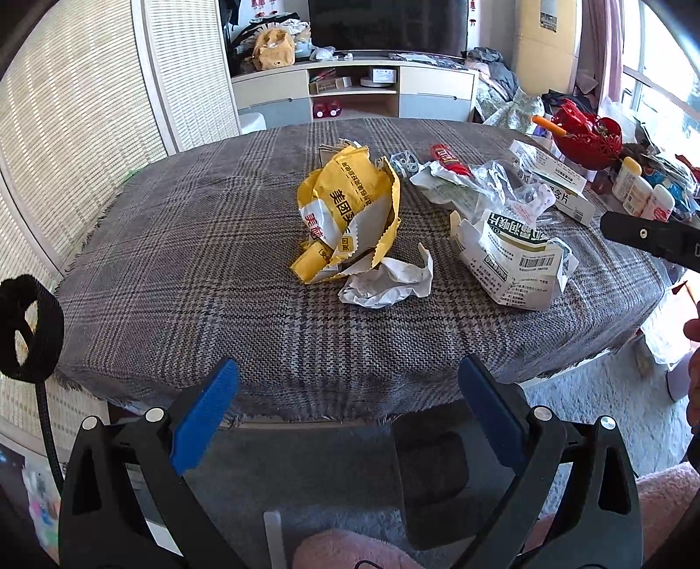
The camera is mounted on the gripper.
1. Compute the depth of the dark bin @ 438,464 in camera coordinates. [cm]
24.8 centimeters
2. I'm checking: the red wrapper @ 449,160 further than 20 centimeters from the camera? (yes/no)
yes
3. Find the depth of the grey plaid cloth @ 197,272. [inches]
9.4 inches
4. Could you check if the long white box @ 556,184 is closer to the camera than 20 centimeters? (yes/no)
no
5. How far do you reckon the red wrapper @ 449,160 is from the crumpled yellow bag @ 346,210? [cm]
20.9 centimeters
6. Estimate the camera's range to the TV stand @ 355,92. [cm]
126.1 centimeters
